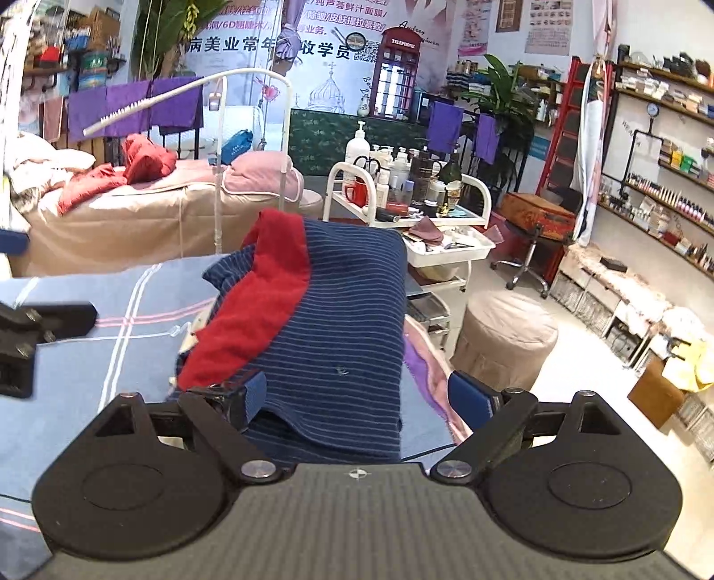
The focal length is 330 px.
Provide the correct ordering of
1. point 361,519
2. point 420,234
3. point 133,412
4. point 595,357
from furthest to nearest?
1. point 595,357
2. point 420,234
3. point 133,412
4. point 361,519

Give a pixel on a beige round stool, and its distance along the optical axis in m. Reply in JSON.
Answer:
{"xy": [504, 331], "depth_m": 0.765}

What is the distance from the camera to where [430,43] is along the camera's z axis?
3313 millimetres

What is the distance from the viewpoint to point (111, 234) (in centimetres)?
100.5

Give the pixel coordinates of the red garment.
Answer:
[263, 302]

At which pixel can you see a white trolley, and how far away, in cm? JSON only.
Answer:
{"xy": [446, 222], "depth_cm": 97.8}

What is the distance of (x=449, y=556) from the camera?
0.036 metres

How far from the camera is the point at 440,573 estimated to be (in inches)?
1.29

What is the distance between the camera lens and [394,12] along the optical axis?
3.005 meters

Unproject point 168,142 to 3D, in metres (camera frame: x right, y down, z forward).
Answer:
(-1.270, -0.977, 1.757)

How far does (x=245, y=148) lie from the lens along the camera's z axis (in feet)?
4.951

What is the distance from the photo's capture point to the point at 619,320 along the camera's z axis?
55.49 inches

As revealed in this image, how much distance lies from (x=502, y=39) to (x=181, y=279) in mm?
3900

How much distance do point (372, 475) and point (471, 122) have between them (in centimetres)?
312.6

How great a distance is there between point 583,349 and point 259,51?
13.191ft

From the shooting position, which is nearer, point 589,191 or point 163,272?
point 163,272

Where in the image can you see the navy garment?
(344, 312)

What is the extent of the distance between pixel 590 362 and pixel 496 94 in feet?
8.287

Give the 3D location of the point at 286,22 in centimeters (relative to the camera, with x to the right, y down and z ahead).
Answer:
(-85.7, -301.5, 277.6)

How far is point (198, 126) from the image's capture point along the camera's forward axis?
172.5 cm

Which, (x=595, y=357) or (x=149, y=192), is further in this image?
(x=595, y=357)
